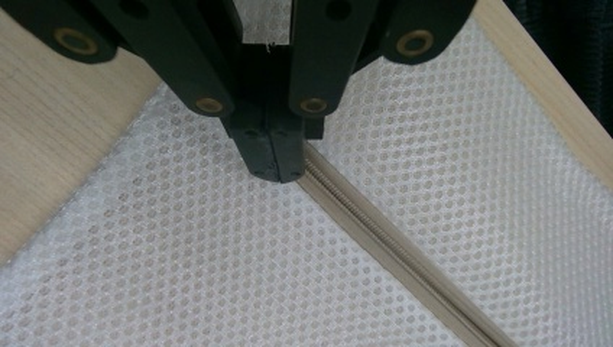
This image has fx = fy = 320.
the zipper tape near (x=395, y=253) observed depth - 12.3 centimetres
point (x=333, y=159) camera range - 10.0 centimetres
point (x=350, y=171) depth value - 10.7 centimetres
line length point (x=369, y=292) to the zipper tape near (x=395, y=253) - 1.8 centimetres
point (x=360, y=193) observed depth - 11.8 centimetres
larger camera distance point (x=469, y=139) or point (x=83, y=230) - point (x=469, y=139)
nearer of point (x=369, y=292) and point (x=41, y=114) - point (x=41, y=114)
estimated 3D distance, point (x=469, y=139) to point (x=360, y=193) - 4.9 centimetres
